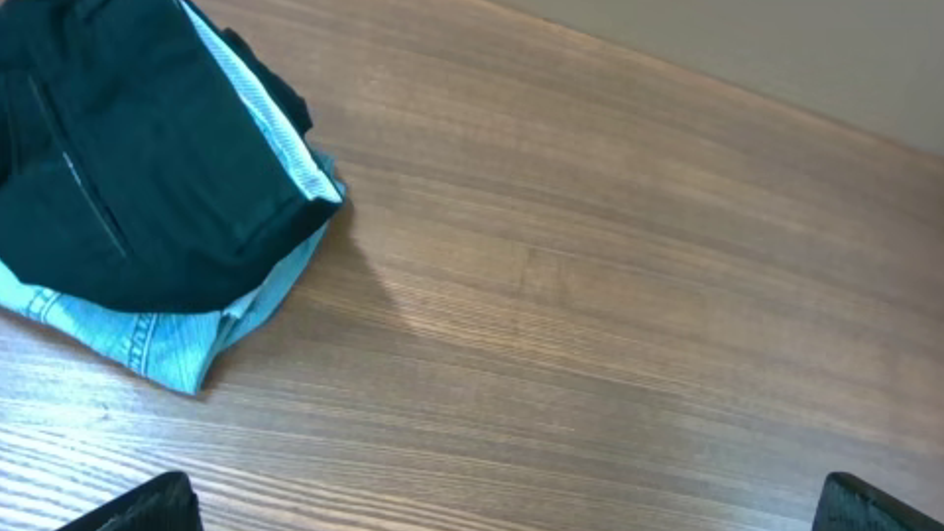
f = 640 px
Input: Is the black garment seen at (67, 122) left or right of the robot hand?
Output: Left!
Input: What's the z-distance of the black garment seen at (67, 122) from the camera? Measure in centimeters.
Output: Close to 34.5 cm.
